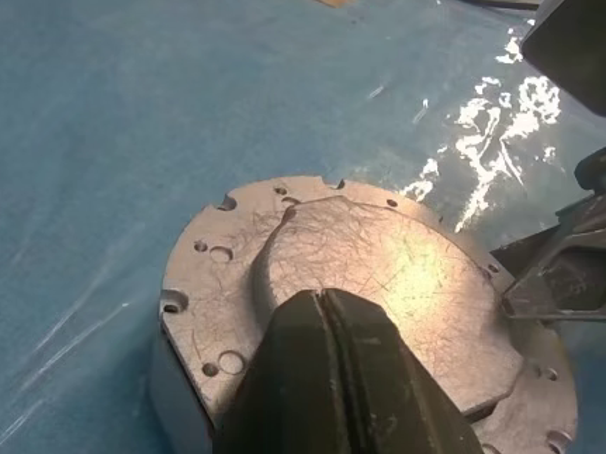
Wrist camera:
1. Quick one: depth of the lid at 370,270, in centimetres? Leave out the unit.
12.6
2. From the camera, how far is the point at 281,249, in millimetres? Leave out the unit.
122
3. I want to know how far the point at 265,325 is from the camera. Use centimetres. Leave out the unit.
10.7
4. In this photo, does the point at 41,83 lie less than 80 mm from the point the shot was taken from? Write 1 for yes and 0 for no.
0
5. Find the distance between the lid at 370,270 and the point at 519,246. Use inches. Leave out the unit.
2.4
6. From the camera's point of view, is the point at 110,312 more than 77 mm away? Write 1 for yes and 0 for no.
1
